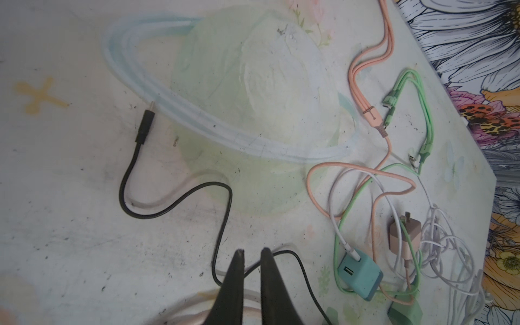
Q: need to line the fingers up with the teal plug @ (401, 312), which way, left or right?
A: right
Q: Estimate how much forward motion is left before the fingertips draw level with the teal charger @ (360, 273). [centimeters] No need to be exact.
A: 7 cm
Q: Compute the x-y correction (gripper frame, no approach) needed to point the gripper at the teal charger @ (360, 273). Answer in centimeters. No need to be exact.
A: right 13 cm; down 13 cm
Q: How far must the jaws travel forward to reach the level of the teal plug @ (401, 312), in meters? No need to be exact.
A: 0.09 m
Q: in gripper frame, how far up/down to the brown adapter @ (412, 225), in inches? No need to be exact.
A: down 5 in
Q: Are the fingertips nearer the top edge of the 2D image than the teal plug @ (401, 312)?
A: yes
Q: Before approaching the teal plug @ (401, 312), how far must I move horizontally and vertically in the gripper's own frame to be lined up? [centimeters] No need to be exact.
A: right 23 cm; down 24 cm
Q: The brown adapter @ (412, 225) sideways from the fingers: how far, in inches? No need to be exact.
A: right 10 in
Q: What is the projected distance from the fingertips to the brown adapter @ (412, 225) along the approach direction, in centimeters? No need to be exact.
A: 14 cm
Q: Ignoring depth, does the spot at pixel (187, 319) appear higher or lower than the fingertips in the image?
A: lower
